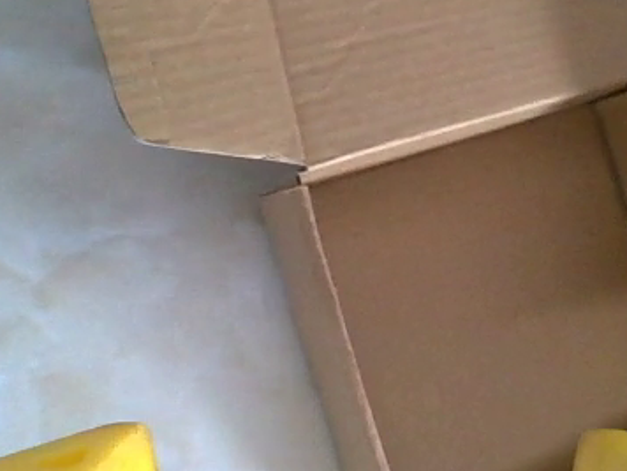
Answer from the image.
Depth of the spot at (88,207) from the viewer?
=> 0.231 m
From where this photo was taken, how far away is the spot at (78,57)?
=> 0.235 m
Hey, which is nearer the camera, the spot at (567,325) or the spot at (206,239)?
=> the spot at (206,239)
what is distance between the spot at (407,436) and the spot at (567,325)
=> 0.083 m
If I drew a straight line from the spot at (391,332) to the spot at (78,57), how long would it be?
=> 0.145 m
How far is the spot at (233,323) from me, looking through this camera?
=> 0.241 m
What's the range from the camera to the spot at (407,436)?
=> 0.253 m
